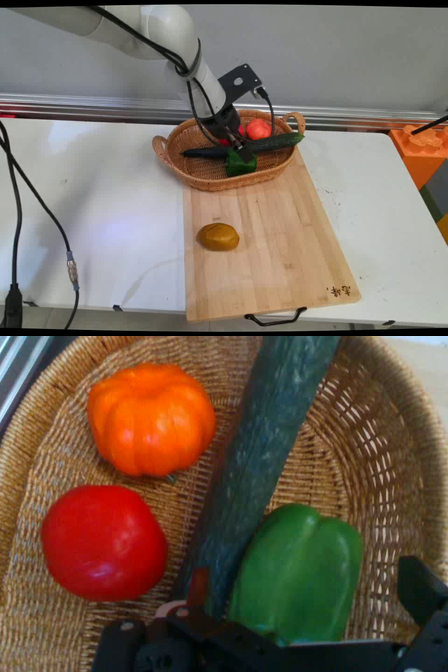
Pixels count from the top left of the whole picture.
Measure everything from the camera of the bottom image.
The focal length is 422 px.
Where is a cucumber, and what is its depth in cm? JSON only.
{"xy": [259, 469], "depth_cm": 23.8}
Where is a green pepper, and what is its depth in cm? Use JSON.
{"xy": [298, 569], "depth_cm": 22.6}
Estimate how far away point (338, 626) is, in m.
0.217
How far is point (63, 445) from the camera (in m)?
0.298
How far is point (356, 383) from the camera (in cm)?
26.5
